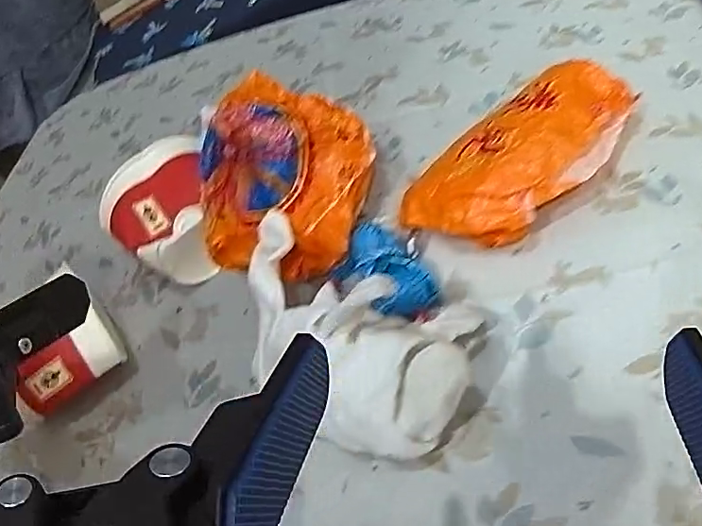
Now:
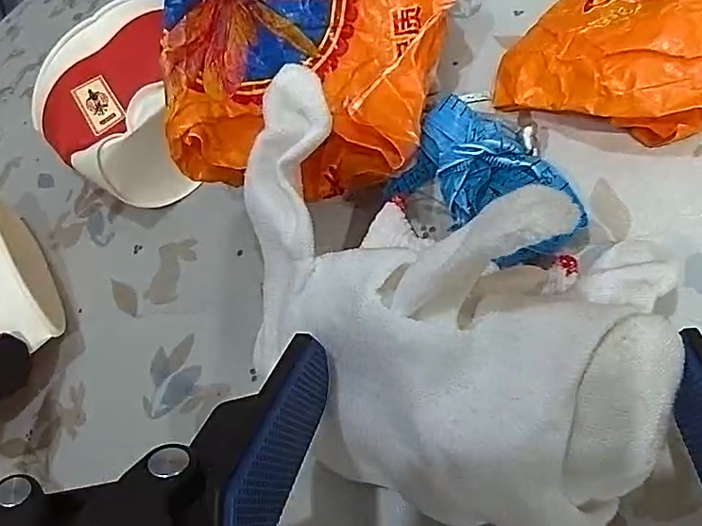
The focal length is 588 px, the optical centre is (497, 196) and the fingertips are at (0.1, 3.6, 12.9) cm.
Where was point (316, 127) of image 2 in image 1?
[286, 243]
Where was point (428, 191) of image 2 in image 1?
[350, 277]
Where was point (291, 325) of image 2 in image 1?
[271, 344]
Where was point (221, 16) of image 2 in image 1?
[233, 171]
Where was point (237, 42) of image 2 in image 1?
[242, 187]
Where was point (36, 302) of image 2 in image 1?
[111, 340]
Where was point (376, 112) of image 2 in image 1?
[323, 232]
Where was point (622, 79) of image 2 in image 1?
[461, 211]
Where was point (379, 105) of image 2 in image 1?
[325, 227]
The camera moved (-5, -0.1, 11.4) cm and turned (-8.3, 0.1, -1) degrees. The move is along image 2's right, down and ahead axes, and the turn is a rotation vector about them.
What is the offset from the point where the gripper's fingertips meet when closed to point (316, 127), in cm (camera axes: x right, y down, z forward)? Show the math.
Match in image 1: (286, 243)
Lens distortion: too large to triangulate
Estimated depth ~ 11.9 cm
Right of the camera ~ -3.8 cm
Down from the camera ~ -1.5 cm
From the fingertips = (right, down, depth) - fingertips = (-3.8, -1.5, 11.9) - (0.1, 3.6, 12.9) = (-3.9, -5.1, -1.0) cm
Between the fingers? no
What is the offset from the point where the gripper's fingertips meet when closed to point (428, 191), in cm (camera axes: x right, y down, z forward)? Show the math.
Match in image 1: (350, 277)
Lens distortion: small
With the camera's turn undone = (350, 277) rotated by (8.3, -0.1, 1) degrees = (350, 189)
Parallax in x = 350 - 428 = -78 px
Pixels from centre = 350 - 497 = -147 px
Depth = (focal length * move right - pixels from centre * move ahead) / parallax = (588 * (-5) - (-147) * 11.4) / (-78) = (-2940 - (-1675.8)) / (-78) = -1264.2 / (-78) = 16.2 cm
Right of the camera = (x - centre x) * depth / focal length = (428 - 497) * 16.2 / 588 = -1.9 cm
Down from the camera = (y - centre y) * depth / focal length = (191 - 196) * 16.2 / 588 = -0.1 cm
From the fingertips = (right, down, depth) - fingertips = (-1.9, -0.1, 16.2) - (0.1, 3.6, 12.9) = (-2.0, -3.7, 3.3) cm
Between the fingers? no
